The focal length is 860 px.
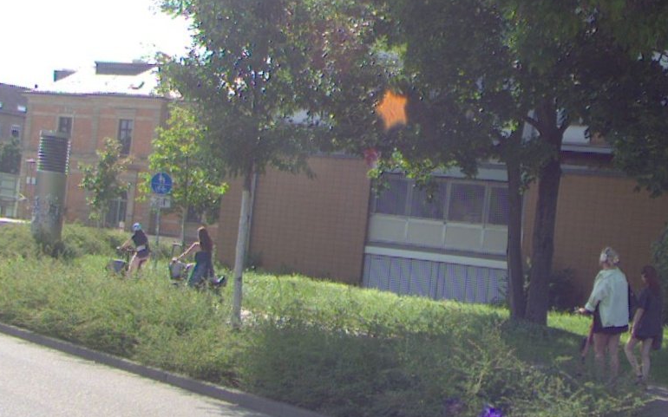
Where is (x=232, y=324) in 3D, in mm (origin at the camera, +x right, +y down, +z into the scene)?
(-1237, 1396, 10694)

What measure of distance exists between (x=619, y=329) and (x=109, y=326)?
21.1 ft

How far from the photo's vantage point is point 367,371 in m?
8.15

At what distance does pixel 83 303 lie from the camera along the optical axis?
1191 centimetres

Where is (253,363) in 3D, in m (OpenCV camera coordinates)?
(-0.87, 1.64, 9.39)

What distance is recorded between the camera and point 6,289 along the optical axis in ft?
45.0

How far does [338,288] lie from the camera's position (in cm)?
2555

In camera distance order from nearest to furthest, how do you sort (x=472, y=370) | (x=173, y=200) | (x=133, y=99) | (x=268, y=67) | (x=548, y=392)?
(x=548, y=392)
(x=472, y=370)
(x=268, y=67)
(x=173, y=200)
(x=133, y=99)

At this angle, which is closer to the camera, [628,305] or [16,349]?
[628,305]

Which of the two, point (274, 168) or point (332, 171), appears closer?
point (274, 168)

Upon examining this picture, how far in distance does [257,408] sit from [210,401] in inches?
23.0

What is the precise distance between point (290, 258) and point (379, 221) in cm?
379

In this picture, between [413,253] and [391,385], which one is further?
[413,253]

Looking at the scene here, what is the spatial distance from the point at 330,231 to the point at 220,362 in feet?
72.8

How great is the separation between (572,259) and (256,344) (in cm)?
1979

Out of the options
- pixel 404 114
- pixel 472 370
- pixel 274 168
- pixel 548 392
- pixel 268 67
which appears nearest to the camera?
pixel 548 392

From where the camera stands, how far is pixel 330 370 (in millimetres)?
8424

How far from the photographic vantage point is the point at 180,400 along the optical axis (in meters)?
8.82

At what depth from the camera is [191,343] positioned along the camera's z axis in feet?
32.6

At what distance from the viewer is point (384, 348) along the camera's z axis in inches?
306

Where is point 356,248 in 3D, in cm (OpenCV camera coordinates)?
(83, 141, 3119)

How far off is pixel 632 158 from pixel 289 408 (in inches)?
248

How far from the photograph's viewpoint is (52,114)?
226ft
